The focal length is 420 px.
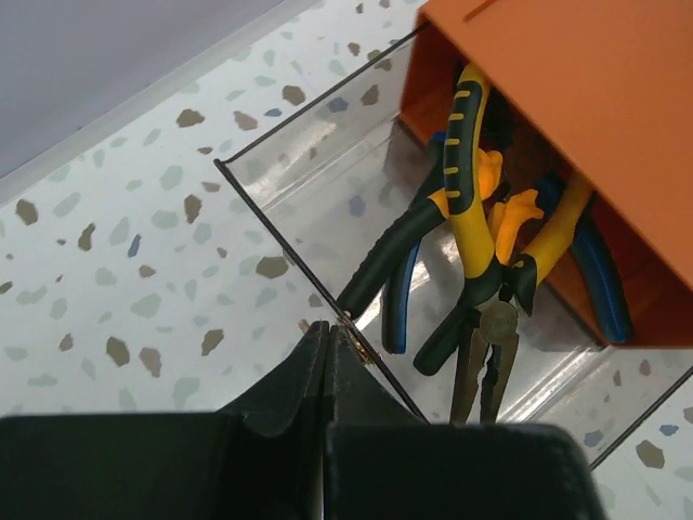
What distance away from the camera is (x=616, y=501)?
0.26m

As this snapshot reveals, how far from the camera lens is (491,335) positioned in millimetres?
171

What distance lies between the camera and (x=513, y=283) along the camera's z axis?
0.17m

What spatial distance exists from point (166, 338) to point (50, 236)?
0.359 ft

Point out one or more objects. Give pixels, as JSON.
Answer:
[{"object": "small clear plastic box", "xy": [325, 184]}]

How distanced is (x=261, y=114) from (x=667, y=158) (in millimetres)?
250

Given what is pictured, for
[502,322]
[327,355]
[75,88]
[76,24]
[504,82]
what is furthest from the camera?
[75,88]

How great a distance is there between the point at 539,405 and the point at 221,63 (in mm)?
331

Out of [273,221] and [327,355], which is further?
[273,221]

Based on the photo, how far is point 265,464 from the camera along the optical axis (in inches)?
1.77

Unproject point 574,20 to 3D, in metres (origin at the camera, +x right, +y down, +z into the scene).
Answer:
(0.084, -0.092, 0.158)

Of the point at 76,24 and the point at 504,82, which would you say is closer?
the point at 504,82

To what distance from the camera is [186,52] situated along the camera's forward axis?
0.32 m

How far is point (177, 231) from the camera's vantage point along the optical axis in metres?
0.29

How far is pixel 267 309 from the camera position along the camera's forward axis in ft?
0.91

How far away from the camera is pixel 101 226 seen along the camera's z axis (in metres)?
0.29

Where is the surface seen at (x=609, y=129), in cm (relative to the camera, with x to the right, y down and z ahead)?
(9.1, -4.8, 14.9)

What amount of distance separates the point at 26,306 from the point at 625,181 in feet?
1.12
